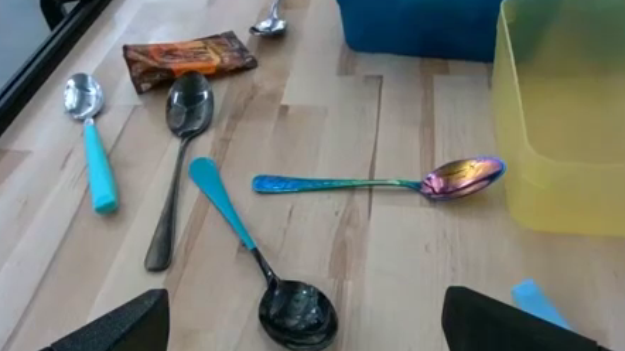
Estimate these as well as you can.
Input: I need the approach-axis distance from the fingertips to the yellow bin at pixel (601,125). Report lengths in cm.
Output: Roughly 25.0 centimetres.
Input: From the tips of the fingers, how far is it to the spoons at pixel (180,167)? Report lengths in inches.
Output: Estimated at 11.3 inches.
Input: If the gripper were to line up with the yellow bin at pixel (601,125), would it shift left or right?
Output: The answer is right.
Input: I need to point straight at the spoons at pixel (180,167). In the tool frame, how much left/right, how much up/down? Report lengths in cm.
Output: Shift 8.1 centimetres to the left and 2.8 centimetres down.
